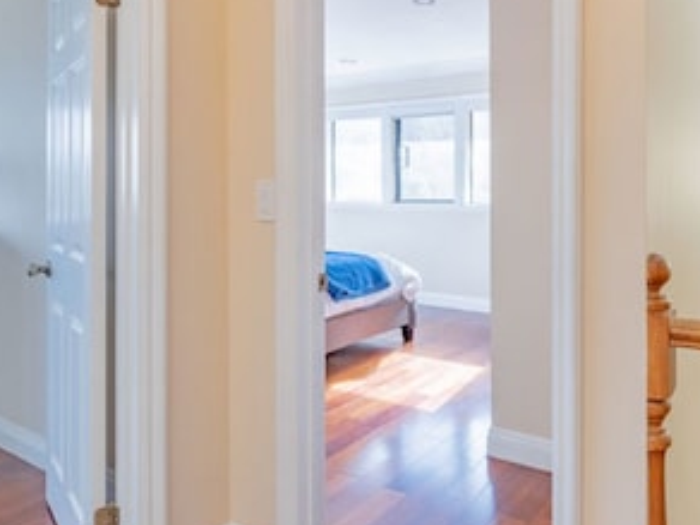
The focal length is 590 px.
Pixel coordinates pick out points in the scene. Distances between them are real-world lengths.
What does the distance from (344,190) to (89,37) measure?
17.7 feet

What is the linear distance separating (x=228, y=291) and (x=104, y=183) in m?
0.46

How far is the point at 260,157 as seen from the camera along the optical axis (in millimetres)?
1865

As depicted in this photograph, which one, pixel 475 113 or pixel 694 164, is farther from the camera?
pixel 475 113

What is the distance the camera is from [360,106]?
673 cm

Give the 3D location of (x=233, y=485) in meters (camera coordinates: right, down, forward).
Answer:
(-0.33, 0.69, 2.04)

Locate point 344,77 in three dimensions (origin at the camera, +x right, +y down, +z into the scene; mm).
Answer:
(3, -2032, 6551)

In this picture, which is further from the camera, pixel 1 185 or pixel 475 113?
pixel 475 113

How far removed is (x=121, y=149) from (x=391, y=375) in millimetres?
2634

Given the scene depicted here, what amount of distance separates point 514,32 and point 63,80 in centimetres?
170

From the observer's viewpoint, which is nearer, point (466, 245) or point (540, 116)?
point (540, 116)

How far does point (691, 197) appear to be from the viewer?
60.7 inches

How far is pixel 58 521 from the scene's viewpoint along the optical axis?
2.36m

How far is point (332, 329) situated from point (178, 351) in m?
2.34

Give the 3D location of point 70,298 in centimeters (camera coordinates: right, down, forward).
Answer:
(-82, 10, 210)

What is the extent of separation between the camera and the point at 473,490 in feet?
7.91

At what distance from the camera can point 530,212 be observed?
8.25ft

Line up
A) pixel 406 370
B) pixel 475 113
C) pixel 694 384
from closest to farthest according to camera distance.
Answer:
pixel 694 384, pixel 406 370, pixel 475 113

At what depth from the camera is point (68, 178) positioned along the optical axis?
2111mm

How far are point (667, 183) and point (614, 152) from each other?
0.23 m

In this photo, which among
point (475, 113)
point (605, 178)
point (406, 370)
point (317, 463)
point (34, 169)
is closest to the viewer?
point (605, 178)

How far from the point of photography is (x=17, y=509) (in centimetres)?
260

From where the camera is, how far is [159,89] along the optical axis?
5.76ft
